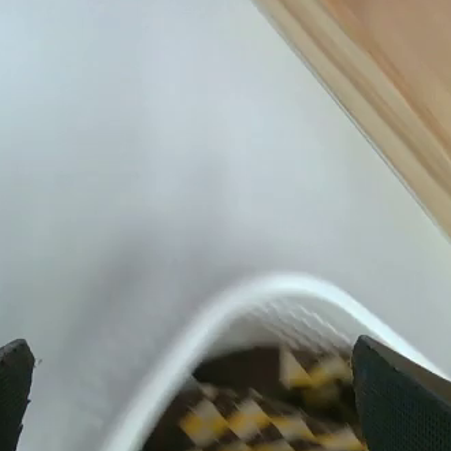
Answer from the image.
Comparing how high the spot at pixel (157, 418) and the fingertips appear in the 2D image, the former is lower.
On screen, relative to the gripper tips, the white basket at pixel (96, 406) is lower.
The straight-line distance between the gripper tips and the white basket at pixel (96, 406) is 19 cm.
